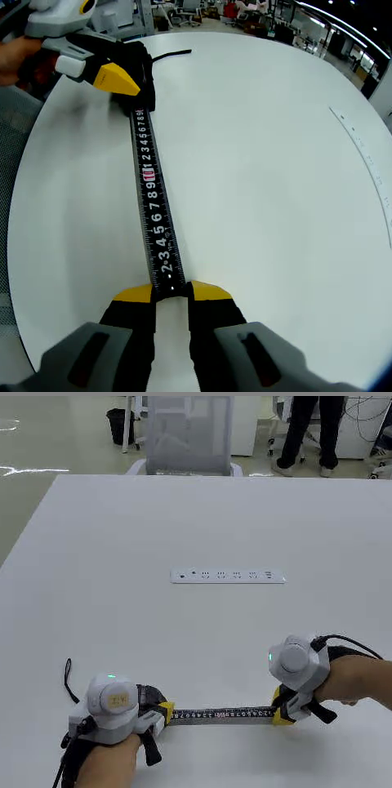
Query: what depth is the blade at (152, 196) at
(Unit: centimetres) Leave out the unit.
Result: 12.8
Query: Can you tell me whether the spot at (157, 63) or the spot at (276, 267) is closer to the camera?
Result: spot at (276, 267)
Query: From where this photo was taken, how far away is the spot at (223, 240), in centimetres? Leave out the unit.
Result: 13.8
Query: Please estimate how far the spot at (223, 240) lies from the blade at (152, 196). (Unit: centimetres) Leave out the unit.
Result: 6.7
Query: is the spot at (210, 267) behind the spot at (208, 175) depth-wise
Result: no
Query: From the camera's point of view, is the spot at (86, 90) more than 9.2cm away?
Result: yes
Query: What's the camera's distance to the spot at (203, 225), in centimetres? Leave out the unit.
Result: 14.2
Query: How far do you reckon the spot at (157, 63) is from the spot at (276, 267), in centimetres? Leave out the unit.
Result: 36.2
